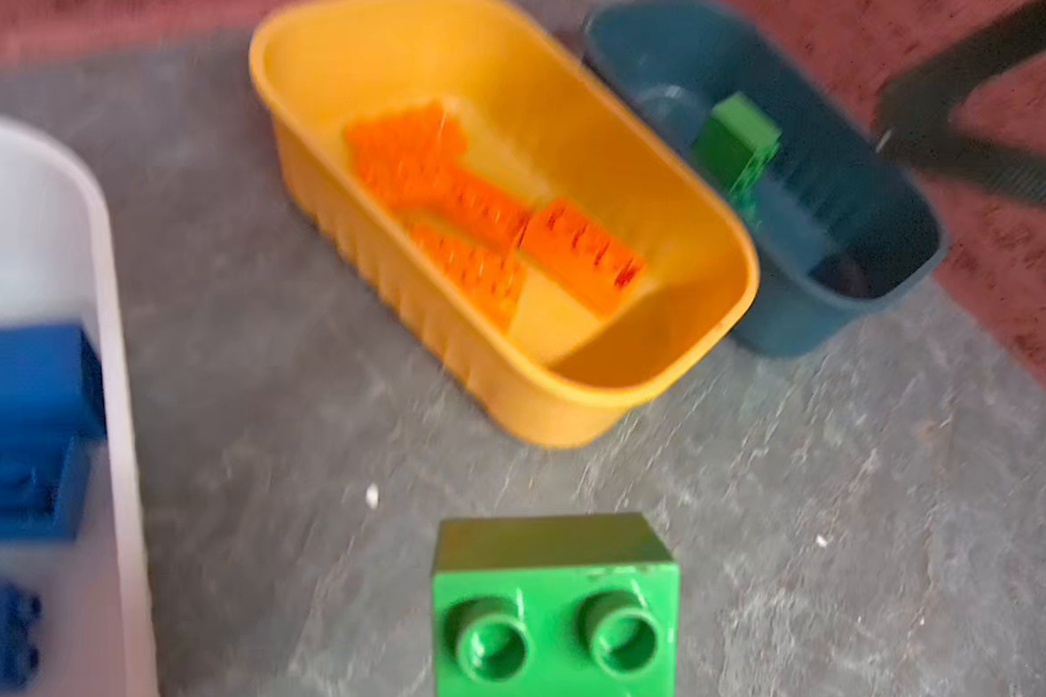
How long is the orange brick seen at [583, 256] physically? 6.5 centimetres
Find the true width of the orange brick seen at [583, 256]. 4.1 centimetres
